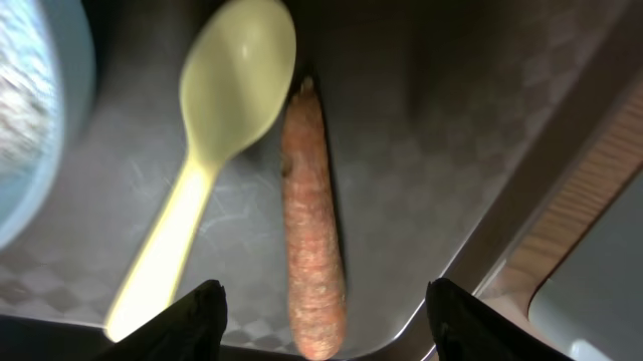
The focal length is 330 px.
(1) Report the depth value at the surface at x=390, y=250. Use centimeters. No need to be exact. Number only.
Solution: 16
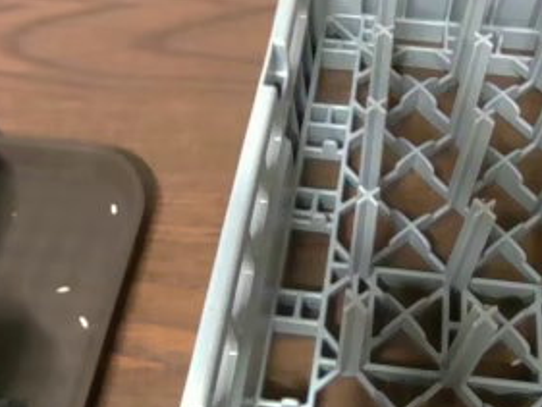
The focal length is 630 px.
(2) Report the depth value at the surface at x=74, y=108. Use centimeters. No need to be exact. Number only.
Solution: 45
